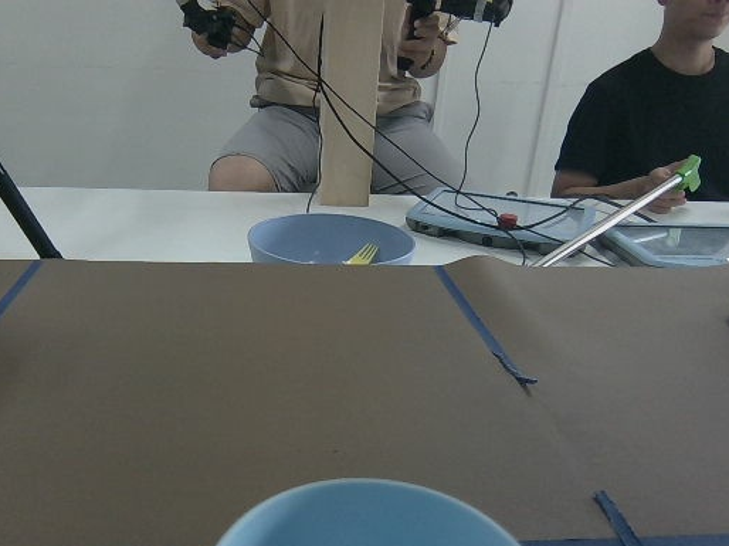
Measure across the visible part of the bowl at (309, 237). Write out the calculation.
True span ≈ 19.6 cm
Edges: (248, 237), (413, 239)
Apparent span = sqrt((413 - 248)^2 + (239 - 237)^2) = 165 px
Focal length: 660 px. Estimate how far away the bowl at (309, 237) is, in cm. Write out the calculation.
Depth = focal length * true span / apparent span = 660 * 19.6 / 165 = 78.4 cm
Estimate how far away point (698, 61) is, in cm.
148.1
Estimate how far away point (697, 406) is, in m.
0.457
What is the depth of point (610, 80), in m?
1.532
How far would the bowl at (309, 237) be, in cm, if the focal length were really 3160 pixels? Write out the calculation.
Depth = focal length * true span / apparent span = 3160 * 19.6 / 165 = 375.4 cm
